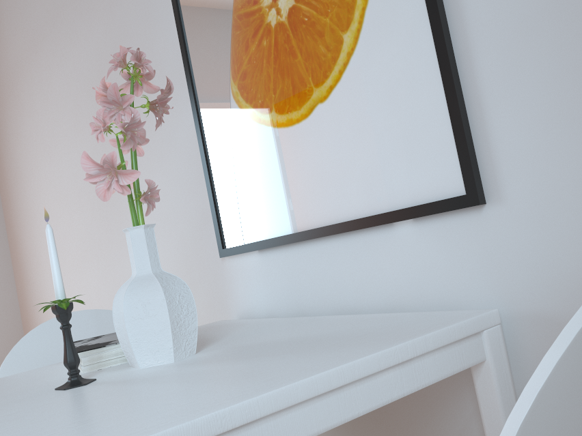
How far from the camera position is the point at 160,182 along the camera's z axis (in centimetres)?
183

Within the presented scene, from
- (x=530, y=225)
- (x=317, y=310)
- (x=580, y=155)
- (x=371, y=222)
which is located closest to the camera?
(x=580, y=155)

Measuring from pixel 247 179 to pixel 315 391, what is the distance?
0.81 meters

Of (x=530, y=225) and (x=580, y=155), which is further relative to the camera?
(x=530, y=225)

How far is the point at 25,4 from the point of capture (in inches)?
104

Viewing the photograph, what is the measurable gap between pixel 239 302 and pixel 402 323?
67cm

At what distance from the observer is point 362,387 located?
2.50 ft

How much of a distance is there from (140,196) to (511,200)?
0.61m

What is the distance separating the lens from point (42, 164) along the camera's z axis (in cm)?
272

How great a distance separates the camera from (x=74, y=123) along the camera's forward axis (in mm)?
2343

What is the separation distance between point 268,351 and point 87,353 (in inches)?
14.4

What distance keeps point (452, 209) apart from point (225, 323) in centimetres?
70

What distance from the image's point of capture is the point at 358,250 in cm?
120

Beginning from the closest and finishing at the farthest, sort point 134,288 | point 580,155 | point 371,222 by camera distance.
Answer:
1. point 580,155
2. point 134,288
3. point 371,222

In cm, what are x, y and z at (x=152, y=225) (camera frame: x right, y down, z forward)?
(-25, 1, 107)

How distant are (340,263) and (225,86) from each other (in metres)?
0.54

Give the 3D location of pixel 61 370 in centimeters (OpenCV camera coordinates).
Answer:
(-46, 30, 119)

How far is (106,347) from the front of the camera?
3.62ft

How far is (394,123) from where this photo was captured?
108 cm

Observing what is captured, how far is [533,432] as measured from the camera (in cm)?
39

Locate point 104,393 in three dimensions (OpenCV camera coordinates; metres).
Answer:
(-0.26, 0.25, 0.85)

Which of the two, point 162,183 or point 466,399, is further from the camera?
point 162,183

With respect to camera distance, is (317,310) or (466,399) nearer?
(466,399)
